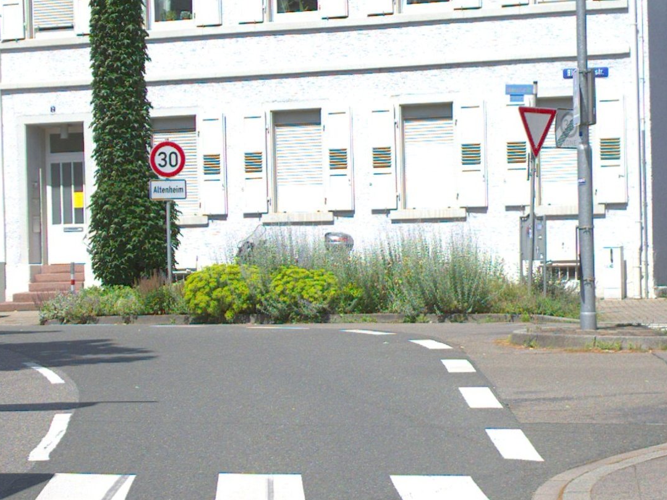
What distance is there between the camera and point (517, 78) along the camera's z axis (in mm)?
37592

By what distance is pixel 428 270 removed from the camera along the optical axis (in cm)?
3097

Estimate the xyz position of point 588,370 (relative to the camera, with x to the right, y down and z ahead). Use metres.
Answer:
(2.31, 1.08, 19.12)

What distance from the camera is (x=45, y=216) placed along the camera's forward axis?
136 feet

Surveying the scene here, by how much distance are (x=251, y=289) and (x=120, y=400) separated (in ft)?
48.9

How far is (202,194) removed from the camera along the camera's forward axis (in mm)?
34077

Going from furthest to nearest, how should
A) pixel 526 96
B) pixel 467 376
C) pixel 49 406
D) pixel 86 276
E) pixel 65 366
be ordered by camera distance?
pixel 86 276 → pixel 526 96 → pixel 65 366 → pixel 467 376 → pixel 49 406

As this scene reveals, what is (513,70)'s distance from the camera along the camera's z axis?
3761 centimetres

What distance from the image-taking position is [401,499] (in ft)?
38.1

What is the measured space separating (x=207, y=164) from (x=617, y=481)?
71.5 ft

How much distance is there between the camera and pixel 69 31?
136 ft

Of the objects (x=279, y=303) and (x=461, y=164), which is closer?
(x=279, y=303)

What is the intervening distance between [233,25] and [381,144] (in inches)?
147

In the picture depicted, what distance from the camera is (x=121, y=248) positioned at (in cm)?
3473

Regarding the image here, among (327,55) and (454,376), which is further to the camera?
(327,55)

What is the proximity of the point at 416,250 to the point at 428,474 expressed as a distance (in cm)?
1994

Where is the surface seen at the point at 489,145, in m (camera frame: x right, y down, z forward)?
(2.79, -1.85, 37.81)

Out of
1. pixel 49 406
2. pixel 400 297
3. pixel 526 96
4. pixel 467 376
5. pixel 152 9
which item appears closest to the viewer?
pixel 49 406

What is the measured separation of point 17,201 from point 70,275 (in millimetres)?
1797

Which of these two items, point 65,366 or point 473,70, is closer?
point 65,366

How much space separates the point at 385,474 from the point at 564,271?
1926 centimetres

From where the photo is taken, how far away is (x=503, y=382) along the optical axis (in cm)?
1788

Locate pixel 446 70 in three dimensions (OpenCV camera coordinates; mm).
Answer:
(2028, -3212, 38111)
